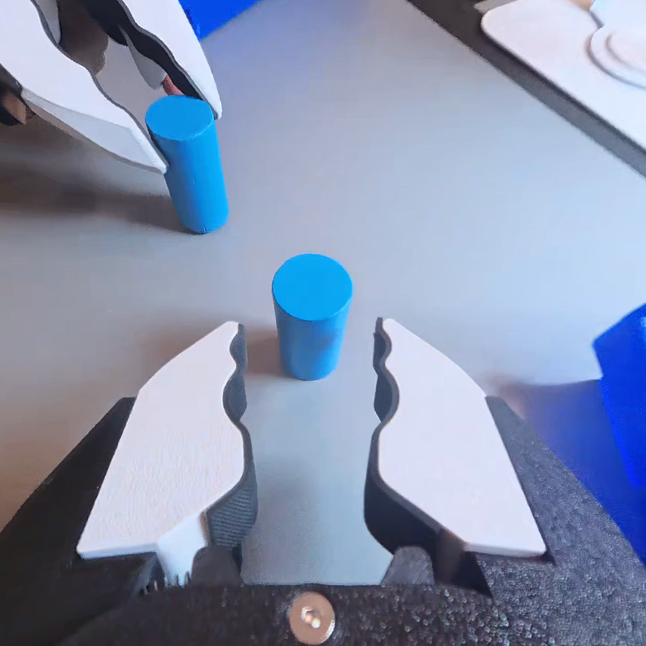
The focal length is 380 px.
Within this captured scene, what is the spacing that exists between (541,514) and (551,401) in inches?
5.66

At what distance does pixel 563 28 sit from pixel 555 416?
0.340 meters

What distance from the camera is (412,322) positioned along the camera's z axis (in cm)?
20.6

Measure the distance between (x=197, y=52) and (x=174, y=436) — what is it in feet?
0.583

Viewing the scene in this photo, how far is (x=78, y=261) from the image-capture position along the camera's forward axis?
0.698 ft

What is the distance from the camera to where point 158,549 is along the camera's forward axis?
0.058 metres

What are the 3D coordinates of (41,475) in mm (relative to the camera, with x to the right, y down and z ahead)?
(-122, 67, 159)

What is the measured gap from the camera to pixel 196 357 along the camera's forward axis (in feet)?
0.344

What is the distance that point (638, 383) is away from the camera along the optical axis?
15.0 centimetres

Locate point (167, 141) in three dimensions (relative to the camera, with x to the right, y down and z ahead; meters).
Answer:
(-0.067, -0.078, 0.170)

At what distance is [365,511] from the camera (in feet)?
0.248

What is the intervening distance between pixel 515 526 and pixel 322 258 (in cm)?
10.7

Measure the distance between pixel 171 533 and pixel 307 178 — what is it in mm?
231

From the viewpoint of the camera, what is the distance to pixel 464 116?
11.40 inches

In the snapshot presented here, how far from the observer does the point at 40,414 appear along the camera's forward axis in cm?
17.1

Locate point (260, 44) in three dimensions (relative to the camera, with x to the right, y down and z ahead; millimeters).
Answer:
(-50, -220, 321)

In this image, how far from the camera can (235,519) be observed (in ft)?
0.227
